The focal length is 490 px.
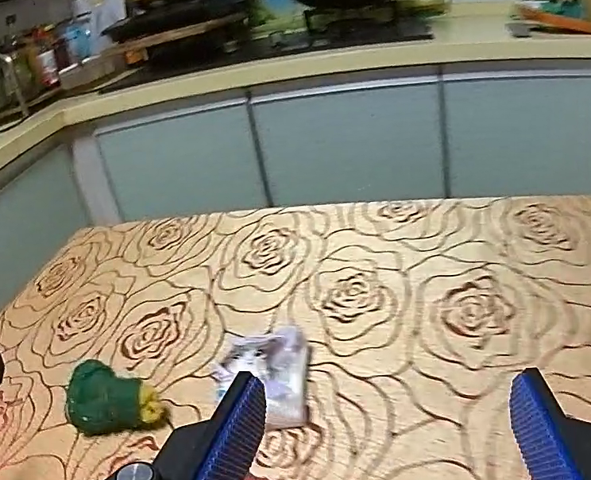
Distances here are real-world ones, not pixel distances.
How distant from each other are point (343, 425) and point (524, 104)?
0.779 m

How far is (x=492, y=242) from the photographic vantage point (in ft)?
1.343

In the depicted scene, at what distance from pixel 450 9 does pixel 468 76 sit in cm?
55.8

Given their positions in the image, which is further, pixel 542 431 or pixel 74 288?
pixel 74 288

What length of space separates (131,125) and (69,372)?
71.3cm

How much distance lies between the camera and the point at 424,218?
1.535 feet

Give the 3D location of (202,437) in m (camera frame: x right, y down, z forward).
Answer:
(-0.020, 0.039, 0.093)

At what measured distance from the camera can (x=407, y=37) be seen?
0.897 meters

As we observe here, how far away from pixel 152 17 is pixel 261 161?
0.427 meters

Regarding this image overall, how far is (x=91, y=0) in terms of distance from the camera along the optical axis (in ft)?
4.414

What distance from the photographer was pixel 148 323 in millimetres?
410

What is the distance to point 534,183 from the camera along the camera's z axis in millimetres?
903

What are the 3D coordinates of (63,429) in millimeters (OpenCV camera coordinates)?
(-177, 134, 314)

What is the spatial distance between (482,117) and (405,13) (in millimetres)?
547

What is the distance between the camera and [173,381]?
0.340 meters

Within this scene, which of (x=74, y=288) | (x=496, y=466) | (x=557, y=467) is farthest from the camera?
(x=74, y=288)

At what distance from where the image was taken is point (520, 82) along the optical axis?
0.810 metres

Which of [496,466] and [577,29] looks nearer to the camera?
[496,466]

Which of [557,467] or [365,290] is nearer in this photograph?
[557,467]

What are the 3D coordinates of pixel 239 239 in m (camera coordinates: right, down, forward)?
(-0.058, -0.001, 0.504)

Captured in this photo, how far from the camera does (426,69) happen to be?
2.751ft

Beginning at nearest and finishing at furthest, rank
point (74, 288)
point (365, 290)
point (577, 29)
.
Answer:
point (365, 290), point (74, 288), point (577, 29)

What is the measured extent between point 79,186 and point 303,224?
773 mm
